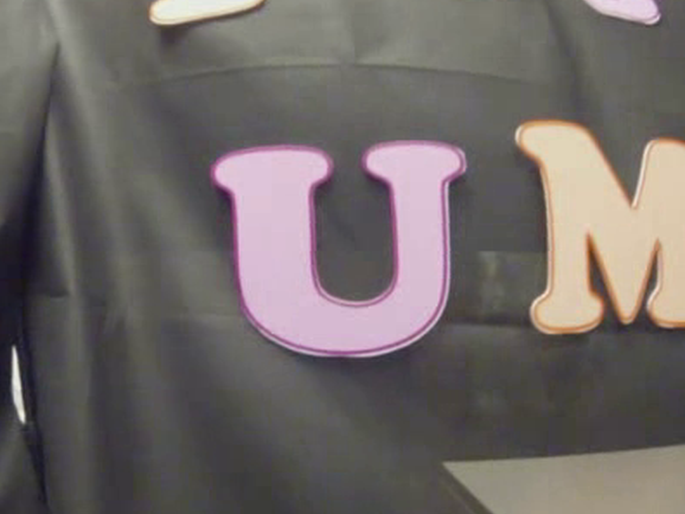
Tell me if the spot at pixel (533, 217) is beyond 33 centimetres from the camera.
Yes

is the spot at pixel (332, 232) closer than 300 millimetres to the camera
No

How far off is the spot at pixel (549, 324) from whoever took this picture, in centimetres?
The depth is 67.8 centimetres.

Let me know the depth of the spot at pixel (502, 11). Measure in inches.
Approximately 29.4 inches.

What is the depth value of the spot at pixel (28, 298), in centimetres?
I'd estimate 59.1 centimetres.

